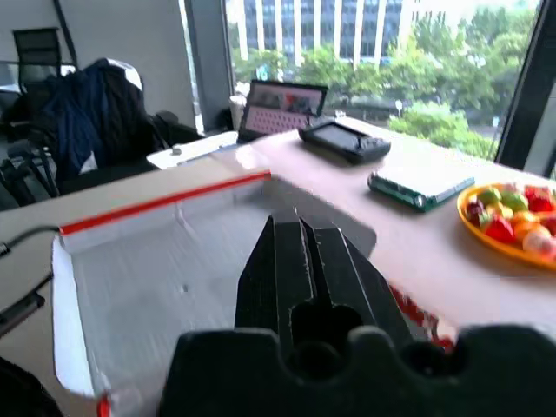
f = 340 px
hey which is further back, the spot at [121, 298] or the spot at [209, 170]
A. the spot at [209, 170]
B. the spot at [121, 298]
A

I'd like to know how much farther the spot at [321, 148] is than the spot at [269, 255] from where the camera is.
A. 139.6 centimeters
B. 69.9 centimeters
B

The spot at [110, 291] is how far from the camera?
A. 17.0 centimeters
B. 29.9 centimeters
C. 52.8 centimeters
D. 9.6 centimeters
B

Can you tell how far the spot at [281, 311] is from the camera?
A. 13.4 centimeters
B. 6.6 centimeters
B

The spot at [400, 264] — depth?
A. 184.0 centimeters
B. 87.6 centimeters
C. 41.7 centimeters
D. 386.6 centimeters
C

